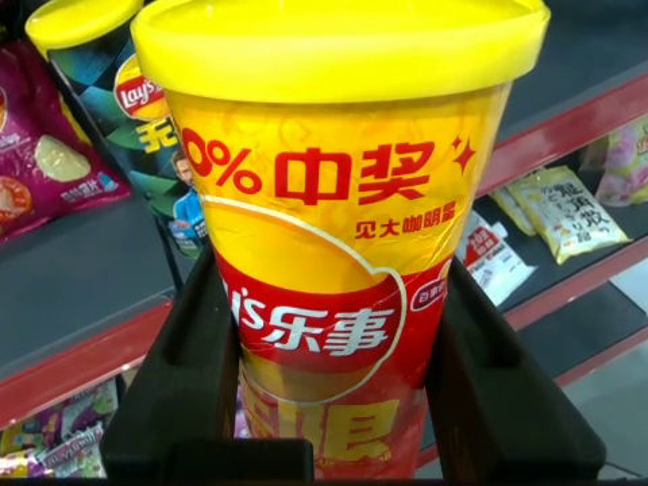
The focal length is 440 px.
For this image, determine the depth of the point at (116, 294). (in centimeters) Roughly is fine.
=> 37 centimeters.
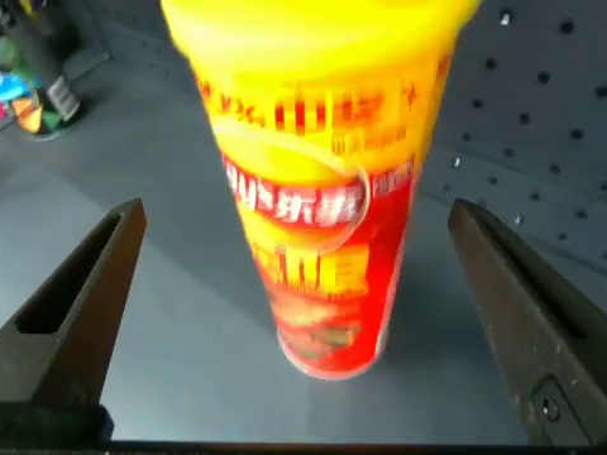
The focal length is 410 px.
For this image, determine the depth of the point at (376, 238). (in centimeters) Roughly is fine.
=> 13 centimeters.
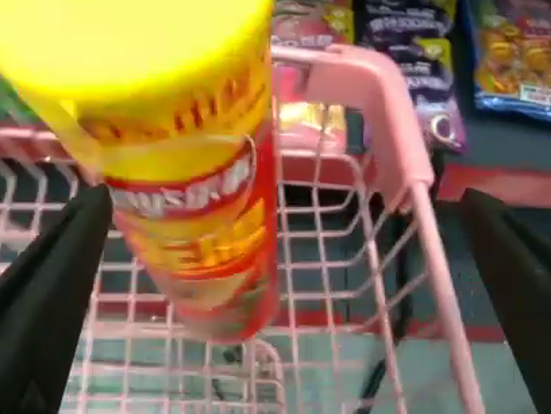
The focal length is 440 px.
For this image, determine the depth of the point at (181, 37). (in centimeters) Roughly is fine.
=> 9 centimeters.
